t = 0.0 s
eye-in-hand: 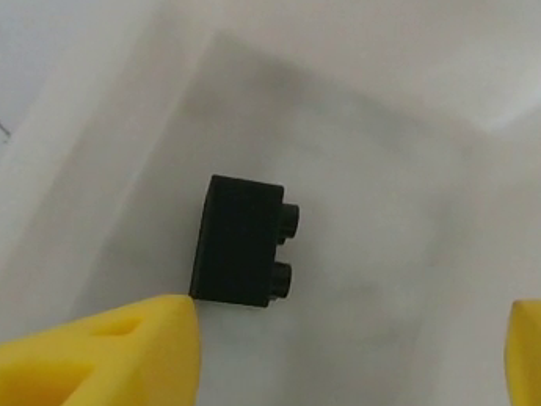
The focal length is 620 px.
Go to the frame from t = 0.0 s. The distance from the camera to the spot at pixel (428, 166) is 0.203 m.
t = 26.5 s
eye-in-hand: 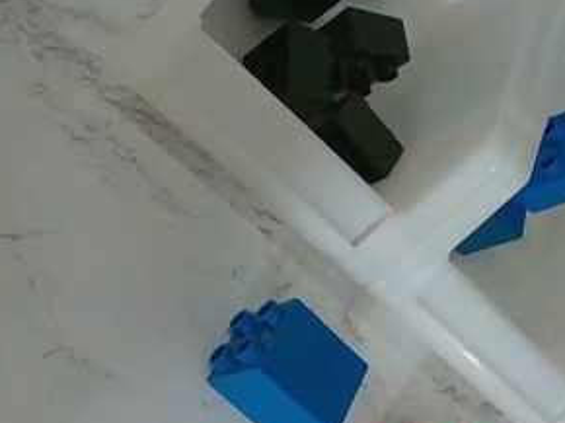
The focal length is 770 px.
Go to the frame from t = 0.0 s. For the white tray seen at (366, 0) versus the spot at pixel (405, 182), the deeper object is the spot at pixel (405, 182).
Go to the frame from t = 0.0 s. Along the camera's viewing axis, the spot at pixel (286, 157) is 0.198 m out.
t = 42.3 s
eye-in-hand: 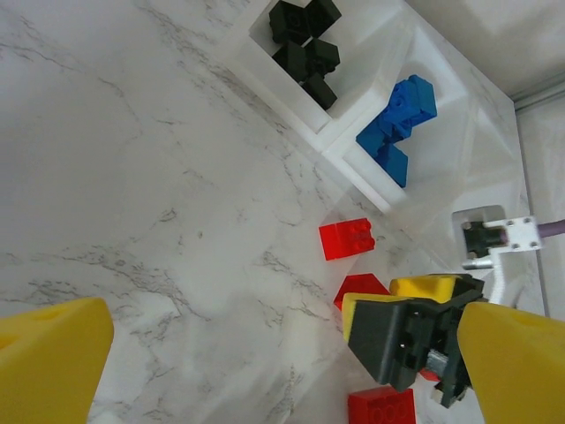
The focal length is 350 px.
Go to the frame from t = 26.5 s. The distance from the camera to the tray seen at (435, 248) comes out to 0.282 m.
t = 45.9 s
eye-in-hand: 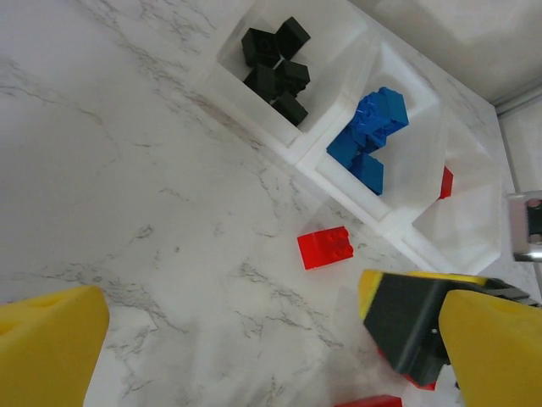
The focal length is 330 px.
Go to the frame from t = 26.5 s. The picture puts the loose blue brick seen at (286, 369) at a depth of 0.249 m.
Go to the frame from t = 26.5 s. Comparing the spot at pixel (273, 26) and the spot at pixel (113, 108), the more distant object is the spot at pixel (273, 26).
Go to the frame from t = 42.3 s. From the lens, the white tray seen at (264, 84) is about 0.274 m away.
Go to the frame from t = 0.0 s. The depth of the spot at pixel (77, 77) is 0.117 m.
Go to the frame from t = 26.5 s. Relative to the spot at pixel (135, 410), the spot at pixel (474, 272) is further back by 0.126 m.
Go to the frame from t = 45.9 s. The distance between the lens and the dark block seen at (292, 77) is 0.333 m.
